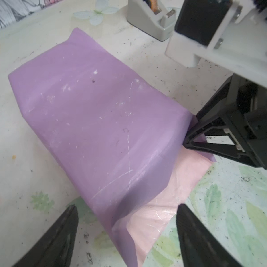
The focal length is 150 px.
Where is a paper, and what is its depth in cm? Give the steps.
Position in the image: (95, 110)
Opposite edges: (67, 175), (175, 100)
Size in pixels = sqrt((175 - 67)^2 + (175 - 100)^2) = 131 px
Physical size: about 13.7 cm
Distance = focal length * physical size / size in pixels = 150 * 13.7 / 131 = 15.7 cm
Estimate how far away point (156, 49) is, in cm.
32.9
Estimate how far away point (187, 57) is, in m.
0.127
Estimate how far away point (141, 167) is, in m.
0.142
